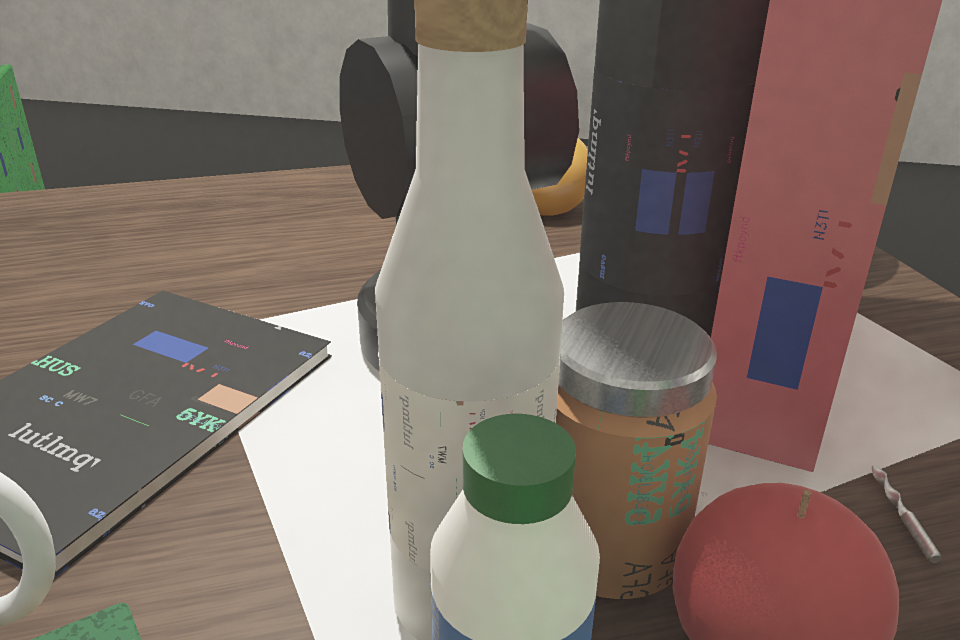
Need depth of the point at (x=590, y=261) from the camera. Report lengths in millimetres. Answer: approximately 486 millimetres
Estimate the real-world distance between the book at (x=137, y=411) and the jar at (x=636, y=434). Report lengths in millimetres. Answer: approximately 263 millimetres
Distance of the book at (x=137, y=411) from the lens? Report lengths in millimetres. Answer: approximately 418 millimetres
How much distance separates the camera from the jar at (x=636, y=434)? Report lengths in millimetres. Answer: approximately 284 millimetres
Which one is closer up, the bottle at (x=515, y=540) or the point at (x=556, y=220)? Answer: the bottle at (x=515, y=540)
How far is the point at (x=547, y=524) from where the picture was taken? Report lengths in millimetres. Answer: approximately 217 millimetres
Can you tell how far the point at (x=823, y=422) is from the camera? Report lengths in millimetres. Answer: approximately 383 millimetres
